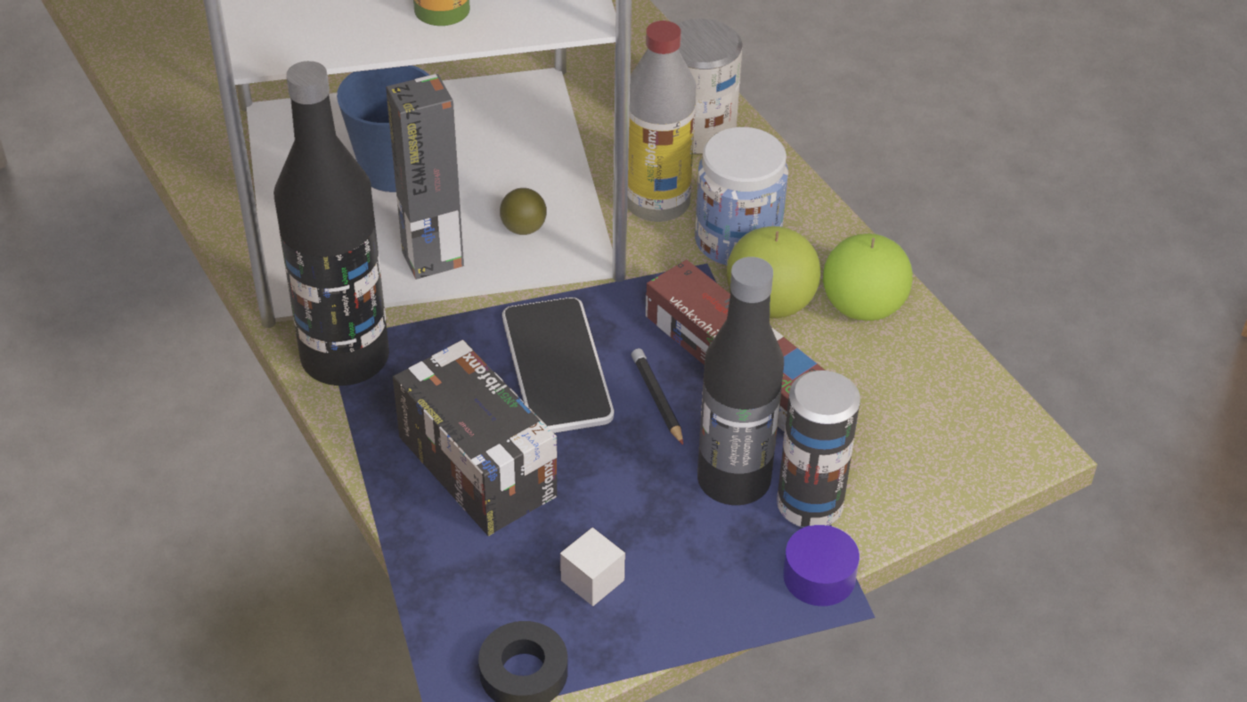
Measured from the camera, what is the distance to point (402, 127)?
5.060ft

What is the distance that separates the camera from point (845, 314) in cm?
163.4

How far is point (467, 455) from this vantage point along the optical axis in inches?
56.67

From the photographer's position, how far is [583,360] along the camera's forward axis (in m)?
1.601

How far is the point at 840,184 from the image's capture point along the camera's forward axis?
9.600 feet

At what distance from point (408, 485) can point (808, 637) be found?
955 mm

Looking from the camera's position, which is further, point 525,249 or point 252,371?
point 252,371

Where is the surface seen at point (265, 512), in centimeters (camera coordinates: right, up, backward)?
(-46.7, -21.1, -246.8)

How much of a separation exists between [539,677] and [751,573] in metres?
0.195

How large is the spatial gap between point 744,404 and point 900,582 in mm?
1053

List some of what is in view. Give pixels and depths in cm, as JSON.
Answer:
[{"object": "ball", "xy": [523, 211], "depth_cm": 168.0}, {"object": "can", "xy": [817, 448], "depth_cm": 141.6}]

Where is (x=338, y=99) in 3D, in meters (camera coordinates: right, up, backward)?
(-0.255, 0.226, -1.696)

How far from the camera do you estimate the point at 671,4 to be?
3.238m

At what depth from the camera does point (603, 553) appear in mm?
1429

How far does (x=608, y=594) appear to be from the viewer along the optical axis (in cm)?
144.5

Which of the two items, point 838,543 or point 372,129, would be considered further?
point 372,129

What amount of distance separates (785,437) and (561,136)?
1.602 ft

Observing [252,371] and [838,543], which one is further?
[252,371]
